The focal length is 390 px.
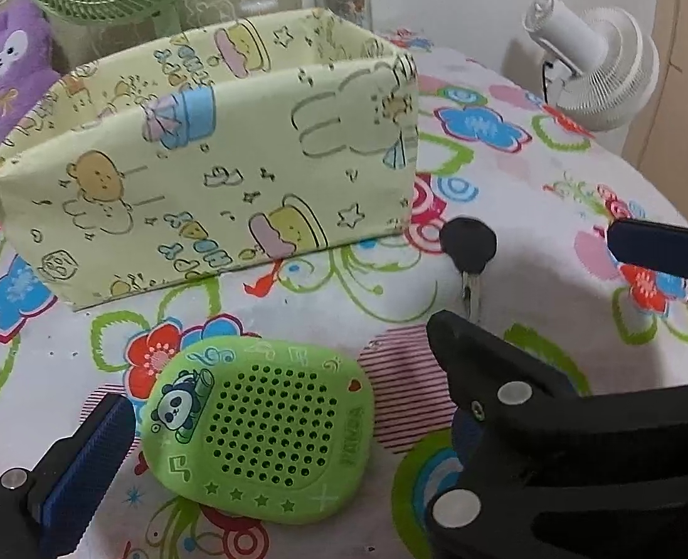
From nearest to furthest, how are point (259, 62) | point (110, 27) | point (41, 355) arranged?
point (41, 355) → point (259, 62) → point (110, 27)

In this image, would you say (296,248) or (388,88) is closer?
(388,88)

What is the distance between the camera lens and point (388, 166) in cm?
16.9

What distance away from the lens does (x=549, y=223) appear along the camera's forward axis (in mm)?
216

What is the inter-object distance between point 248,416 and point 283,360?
0.090ft

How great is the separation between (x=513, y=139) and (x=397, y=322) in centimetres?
20.8

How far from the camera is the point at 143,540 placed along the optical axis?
107mm

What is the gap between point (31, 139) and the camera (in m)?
0.145

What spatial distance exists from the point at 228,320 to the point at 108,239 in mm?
68

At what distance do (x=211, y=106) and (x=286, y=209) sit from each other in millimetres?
59

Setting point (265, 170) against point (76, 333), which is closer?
point (265, 170)

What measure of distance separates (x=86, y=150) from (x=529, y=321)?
204 mm

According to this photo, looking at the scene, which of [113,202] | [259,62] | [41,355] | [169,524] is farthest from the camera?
[259,62]

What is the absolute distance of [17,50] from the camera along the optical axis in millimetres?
305

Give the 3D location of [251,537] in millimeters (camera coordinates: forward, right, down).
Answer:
(113, -30, 92)

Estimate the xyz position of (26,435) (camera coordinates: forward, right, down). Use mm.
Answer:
(129, -152, 77)

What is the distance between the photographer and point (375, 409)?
0.147 metres

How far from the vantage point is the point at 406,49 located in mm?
448

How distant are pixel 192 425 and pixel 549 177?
272 mm

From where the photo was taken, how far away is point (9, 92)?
32.3 centimetres

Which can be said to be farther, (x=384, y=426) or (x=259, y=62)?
(x=259, y=62)

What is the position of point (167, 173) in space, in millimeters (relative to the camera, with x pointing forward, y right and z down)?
(135, -67, -42)

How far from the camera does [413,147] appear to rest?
167 millimetres
